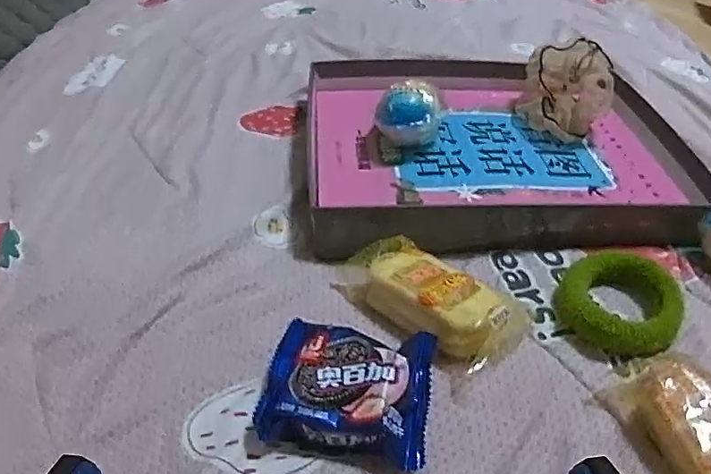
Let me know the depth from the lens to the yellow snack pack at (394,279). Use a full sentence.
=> Seen from the camera, the yellow snack pack at (394,279) lies at a depth of 28.5 cm.
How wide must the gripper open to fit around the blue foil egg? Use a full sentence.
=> For the blue foil egg, the width is 4.8 cm.
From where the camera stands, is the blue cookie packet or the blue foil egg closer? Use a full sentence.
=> Looking at the blue cookie packet and the blue foil egg, the camera sits closer to the blue cookie packet.
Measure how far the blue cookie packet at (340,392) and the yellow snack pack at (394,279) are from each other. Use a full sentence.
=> Going straight from the blue cookie packet at (340,392) to the yellow snack pack at (394,279) covers 7.8 cm.
